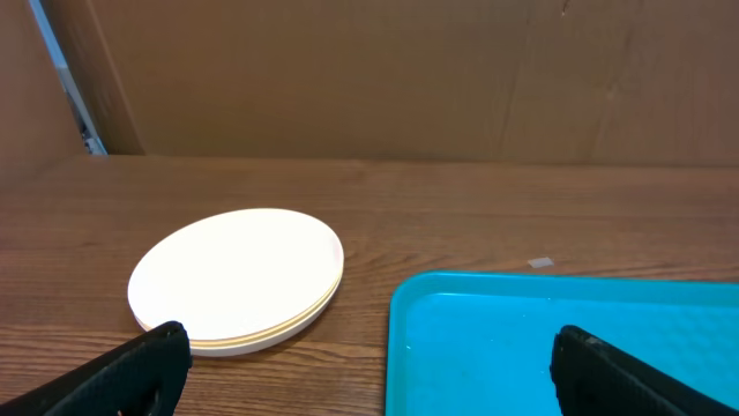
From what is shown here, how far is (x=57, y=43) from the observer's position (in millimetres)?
584

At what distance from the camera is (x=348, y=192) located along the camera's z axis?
52.1 centimetres

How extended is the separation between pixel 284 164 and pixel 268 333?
1.199 ft

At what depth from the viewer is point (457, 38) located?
0.514 m

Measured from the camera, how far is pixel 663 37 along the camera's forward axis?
49.9 cm

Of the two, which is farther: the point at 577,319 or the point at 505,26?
the point at 505,26

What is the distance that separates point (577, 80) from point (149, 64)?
0.653 metres

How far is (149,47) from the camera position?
1.893ft

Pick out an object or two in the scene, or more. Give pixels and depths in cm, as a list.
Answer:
- tray [497,347]: 29.3 cm
- stacked plates [236,277]: 35.7 cm

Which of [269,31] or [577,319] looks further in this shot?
[269,31]

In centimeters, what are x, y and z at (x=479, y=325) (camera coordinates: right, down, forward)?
(9.0, 9.7, 31.2)

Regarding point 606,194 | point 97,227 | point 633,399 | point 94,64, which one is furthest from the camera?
point 94,64

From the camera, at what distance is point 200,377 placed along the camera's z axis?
0.272 meters

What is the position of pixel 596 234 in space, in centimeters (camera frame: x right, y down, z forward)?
(26.0, 2.9, 43.1)

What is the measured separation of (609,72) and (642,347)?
0.403 meters

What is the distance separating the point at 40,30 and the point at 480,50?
674 mm

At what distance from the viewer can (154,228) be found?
17.49 inches

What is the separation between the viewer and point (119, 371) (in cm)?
7.0
